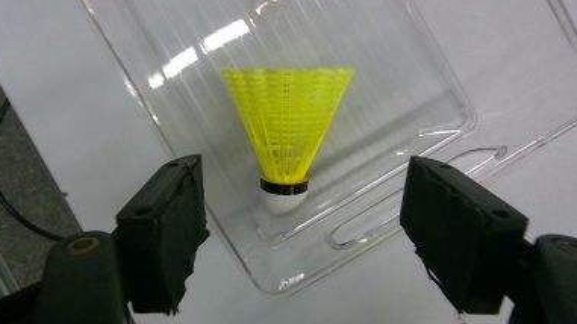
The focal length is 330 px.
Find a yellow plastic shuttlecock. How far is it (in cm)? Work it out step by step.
Position in the image: (290, 126)
Edges: (288, 68), (288, 209)
Apparent size = 209 - 68 = 141 px
Real size ~ 7.3 cm
Depth = focal length * real size / apparent size = 330 * 7.3 / 141 = 17.1 cm
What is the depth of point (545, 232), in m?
0.205
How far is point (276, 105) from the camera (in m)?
0.156
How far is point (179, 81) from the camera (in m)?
0.193
